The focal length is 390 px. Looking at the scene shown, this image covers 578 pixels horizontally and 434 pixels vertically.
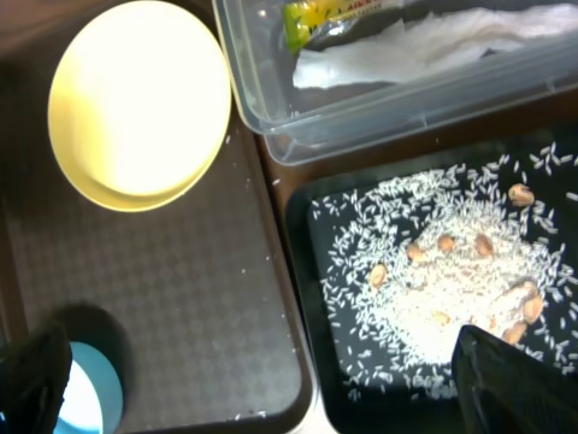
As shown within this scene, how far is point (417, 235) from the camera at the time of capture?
0.985 feet

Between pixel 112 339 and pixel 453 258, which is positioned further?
pixel 112 339

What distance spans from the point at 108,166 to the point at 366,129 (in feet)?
0.772

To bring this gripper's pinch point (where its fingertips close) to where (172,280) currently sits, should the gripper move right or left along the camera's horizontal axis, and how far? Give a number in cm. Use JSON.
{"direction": "left", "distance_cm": 9.6}

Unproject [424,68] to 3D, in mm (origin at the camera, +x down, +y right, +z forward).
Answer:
(-106, 95, 284)

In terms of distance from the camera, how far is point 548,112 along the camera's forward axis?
0.930 feet

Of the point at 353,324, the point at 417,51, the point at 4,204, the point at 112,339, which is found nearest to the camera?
the point at 417,51

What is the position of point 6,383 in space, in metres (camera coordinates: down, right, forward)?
(0.031, -0.053, 0.069)

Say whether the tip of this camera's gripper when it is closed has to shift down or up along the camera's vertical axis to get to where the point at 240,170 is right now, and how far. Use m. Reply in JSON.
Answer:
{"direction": "up", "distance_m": 0.074}

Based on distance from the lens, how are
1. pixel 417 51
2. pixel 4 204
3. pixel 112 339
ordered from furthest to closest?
pixel 4 204 > pixel 112 339 > pixel 417 51

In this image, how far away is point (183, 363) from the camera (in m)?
0.341

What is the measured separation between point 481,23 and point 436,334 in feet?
0.721

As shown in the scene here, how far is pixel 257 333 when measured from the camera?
0.327 meters

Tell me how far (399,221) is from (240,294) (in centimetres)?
14.2

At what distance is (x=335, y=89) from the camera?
304 mm

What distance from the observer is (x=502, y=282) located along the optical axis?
0.287m

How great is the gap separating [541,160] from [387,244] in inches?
4.63

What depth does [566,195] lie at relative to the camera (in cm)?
27.8

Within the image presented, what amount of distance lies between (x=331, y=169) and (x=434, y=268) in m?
0.106

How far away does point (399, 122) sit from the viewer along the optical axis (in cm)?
30.0

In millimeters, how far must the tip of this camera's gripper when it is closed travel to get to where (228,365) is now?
259

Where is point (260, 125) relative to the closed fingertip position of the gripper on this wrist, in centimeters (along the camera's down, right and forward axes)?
(-8.8, -0.9, 13.6)

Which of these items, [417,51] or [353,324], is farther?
[353,324]

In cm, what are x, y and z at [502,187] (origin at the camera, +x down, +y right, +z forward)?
(-2.1, 15.0, 28.7)

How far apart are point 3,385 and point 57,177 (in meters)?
0.359

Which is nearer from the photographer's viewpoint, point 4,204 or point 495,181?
point 495,181

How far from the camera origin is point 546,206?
281 mm
